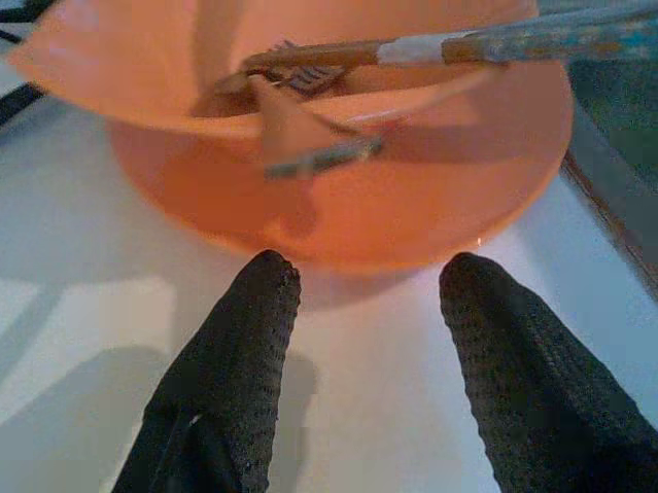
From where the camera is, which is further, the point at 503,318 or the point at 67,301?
the point at 67,301

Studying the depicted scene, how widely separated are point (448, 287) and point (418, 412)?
0.050 meters

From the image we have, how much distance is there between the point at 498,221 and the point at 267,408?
0.359ft

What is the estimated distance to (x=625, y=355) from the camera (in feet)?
0.449

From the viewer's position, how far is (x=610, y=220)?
0.171m

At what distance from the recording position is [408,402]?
0.423ft

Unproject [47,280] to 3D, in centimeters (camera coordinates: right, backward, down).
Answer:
(-11.3, -16.6, 1.4)

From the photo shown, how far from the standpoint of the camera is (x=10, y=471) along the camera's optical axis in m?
0.124

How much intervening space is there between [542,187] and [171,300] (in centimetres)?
14.7

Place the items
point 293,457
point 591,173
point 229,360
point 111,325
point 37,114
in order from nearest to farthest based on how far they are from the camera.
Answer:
point 229,360 < point 293,457 < point 111,325 < point 591,173 < point 37,114

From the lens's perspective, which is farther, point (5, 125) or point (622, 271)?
point (5, 125)

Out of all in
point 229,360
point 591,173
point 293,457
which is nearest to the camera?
point 229,360

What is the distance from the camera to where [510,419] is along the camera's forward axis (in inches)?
2.66

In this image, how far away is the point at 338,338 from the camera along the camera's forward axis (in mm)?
144

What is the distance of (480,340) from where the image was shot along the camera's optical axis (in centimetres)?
7.9

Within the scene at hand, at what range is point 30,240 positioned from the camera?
180 mm

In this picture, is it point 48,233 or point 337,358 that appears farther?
point 48,233

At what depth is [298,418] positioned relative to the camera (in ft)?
0.424

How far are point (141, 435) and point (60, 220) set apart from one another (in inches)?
6.45

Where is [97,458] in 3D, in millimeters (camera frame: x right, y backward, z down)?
(-70, -125, 64)

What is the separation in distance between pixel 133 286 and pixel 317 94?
11.0cm

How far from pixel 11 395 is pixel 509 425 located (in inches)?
6.06

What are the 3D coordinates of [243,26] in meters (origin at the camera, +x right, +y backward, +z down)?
(-0.042, -0.203, -0.108)
